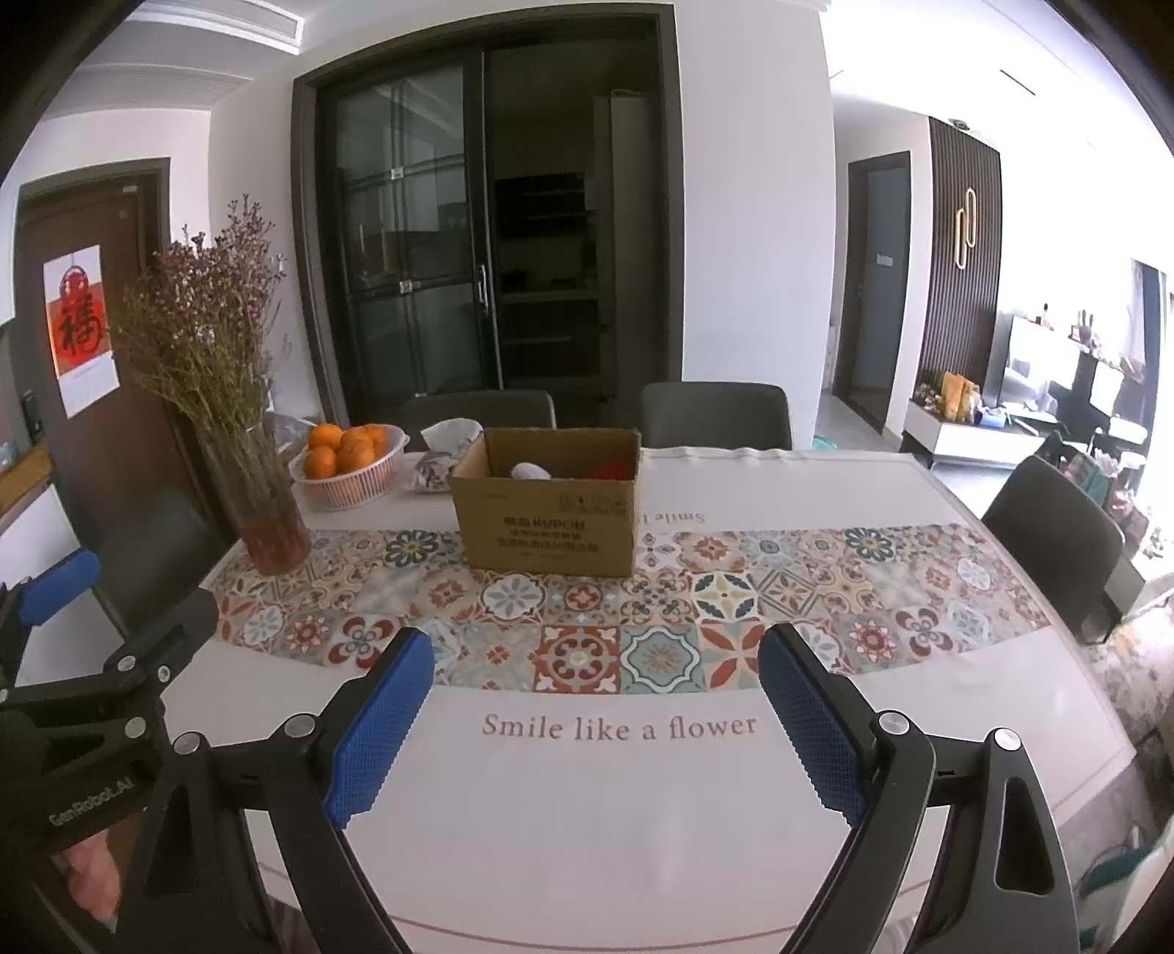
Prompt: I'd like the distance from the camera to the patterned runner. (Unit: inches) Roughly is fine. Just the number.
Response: 21

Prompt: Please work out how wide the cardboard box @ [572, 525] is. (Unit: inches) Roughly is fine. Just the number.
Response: 9

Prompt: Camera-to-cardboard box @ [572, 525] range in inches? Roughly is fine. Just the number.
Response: 22

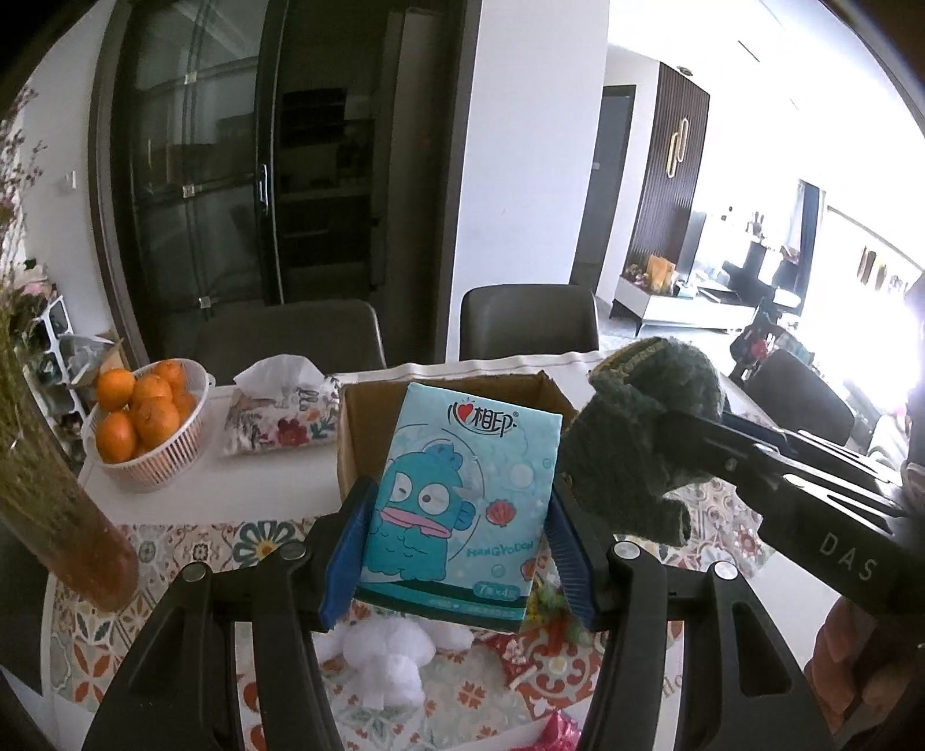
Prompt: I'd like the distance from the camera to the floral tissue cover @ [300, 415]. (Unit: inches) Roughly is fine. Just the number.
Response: 18

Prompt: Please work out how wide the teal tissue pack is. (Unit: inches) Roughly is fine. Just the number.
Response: 2

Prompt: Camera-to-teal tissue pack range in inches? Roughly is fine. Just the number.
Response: 4

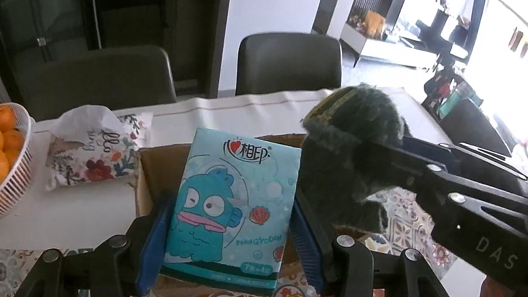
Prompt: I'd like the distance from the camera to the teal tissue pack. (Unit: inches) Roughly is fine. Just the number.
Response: 4

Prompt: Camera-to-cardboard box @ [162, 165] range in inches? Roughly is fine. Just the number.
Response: 10

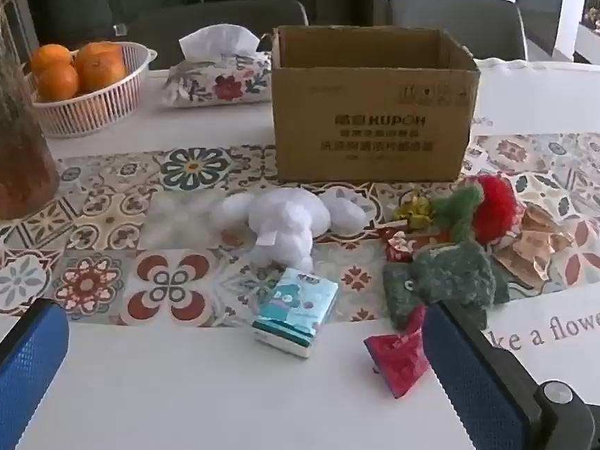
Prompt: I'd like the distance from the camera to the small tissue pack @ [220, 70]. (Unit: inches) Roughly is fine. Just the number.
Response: 27

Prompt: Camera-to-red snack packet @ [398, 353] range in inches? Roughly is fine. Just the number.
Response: 12

